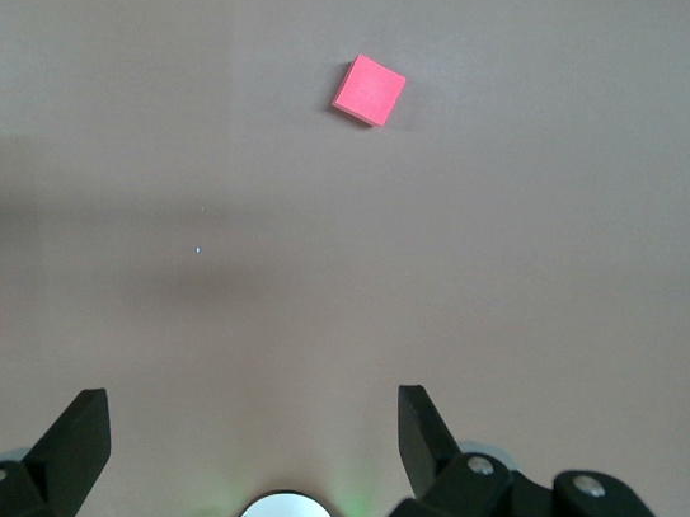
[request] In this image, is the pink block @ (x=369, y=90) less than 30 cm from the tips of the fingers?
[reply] no
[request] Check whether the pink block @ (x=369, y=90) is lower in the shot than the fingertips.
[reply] no
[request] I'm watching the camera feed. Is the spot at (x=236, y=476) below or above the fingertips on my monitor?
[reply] below
